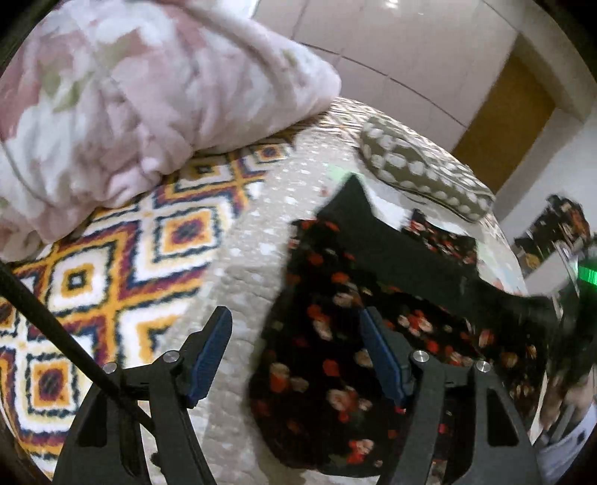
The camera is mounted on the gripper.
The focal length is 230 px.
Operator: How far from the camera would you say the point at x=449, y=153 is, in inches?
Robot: The z-distance from the camera to the point at x=449, y=153 is 69.1 inches.
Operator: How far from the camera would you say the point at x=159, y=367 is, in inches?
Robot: The z-distance from the camera to the point at x=159, y=367 is 2.5 inches.
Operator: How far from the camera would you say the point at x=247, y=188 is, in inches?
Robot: The z-distance from the camera to the point at x=247, y=188 is 13.0 inches.
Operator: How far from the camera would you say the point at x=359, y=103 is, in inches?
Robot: The z-distance from the camera to the point at x=359, y=103 is 41.7 inches.
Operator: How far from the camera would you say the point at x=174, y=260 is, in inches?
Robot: The z-distance from the camera to the point at x=174, y=260 is 8.7 inches.
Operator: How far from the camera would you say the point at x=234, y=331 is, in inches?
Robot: The z-distance from the camera to the point at x=234, y=331 is 7.6 inches.
